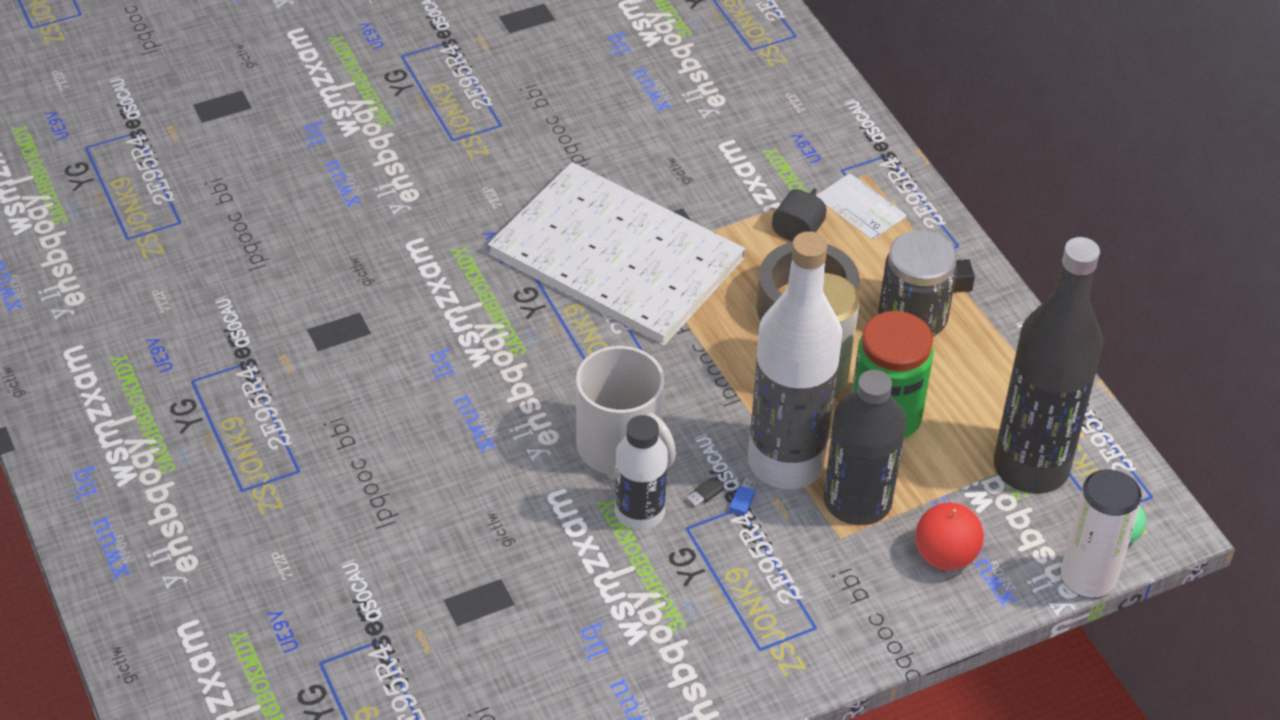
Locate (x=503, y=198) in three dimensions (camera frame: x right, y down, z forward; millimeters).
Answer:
(-147, -174, 2506)

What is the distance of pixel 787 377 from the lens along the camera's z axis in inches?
83.88

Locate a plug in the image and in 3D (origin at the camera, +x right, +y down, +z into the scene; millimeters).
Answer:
(799, 214), at (167, -153, 2442)

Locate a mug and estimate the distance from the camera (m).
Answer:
(616,390), 2.286 m

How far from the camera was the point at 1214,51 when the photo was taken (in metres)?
2.549

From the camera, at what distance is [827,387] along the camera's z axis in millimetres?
2155

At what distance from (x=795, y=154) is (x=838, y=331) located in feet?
1.568

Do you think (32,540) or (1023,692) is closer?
(32,540)

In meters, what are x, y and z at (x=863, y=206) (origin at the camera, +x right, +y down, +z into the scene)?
(0.241, -0.165, 2.507)

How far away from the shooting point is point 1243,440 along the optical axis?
2.747m

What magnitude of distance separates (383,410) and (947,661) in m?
0.608

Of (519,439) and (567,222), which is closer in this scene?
(519,439)

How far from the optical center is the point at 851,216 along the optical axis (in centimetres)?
249.7

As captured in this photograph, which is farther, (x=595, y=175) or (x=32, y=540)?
(x=595, y=175)

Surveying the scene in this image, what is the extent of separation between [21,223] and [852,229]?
88.2cm

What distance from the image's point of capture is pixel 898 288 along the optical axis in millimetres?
2331

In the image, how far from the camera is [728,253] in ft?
7.997

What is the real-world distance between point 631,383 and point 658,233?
23.9 centimetres

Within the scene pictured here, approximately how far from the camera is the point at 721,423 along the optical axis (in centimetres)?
230.5
